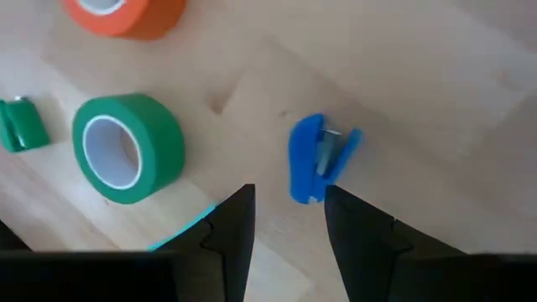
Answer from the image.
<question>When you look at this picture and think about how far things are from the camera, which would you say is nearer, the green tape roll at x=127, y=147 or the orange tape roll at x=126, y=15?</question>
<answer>the orange tape roll</answer>
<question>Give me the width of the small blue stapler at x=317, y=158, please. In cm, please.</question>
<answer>2.6 cm</answer>
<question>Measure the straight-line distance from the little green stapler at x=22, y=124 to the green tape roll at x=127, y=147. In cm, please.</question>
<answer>9.2 cm</answer>
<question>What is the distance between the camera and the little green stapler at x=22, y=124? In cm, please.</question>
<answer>19.1 cm</answer>
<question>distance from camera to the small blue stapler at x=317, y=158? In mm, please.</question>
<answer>118 mm</answer>
